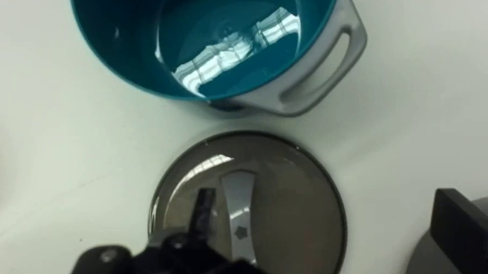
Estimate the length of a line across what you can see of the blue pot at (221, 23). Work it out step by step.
Actual size ~ 11.4 cm
Edge pixels: (82, 34), (367, 34)
Size in pixels = 367 - 82 = 285 px
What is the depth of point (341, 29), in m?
0.156
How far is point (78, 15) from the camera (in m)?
0.167
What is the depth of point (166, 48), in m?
0.242
